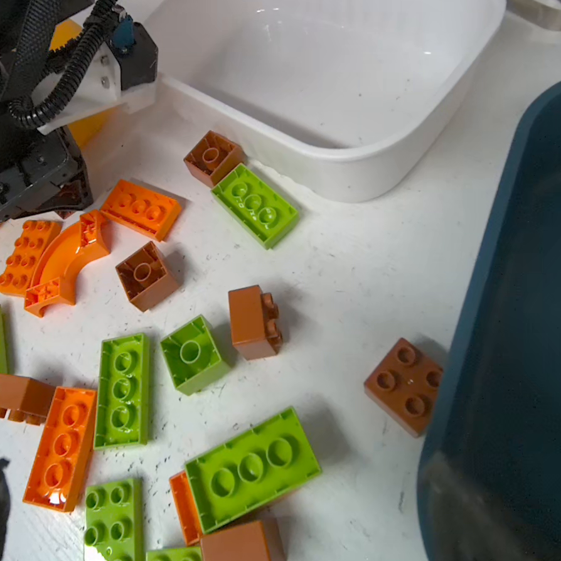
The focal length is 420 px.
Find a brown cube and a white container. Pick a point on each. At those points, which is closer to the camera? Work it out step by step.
Brown cube: pixel (404, 382), depth ~ 21.0 cm
White container: pixel (320, 42), depth ~ 36.5 cm
Comparison: 21.0 < 36.5
Closer: brown cube
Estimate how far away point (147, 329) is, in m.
0.296
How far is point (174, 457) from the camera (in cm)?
24.9
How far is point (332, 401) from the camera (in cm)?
23.5
